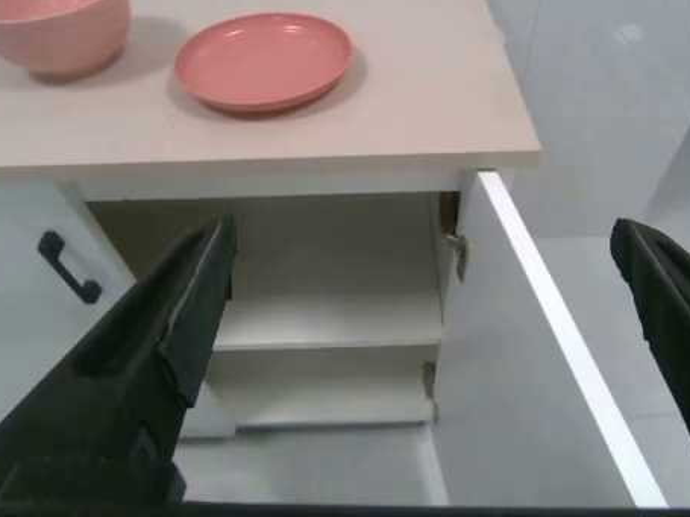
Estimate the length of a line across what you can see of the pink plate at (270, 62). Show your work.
Physical size ≈ 16.8 cm
Opposite edges: (175, 62), (351, 62)
Size in the image = 351 − 175 = 176 px
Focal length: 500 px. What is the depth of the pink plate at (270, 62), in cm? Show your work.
Depth = focal length × physical size / size in the image = 500 × 16.8 / 176 = 47.7 cm
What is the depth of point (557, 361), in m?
0.340
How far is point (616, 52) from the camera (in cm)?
100.3
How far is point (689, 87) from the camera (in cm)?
107.4
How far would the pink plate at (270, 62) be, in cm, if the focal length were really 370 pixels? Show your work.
Depth = focal length × physical size / size in the image = 370 × 16.8 / 176 = 35.3 cm
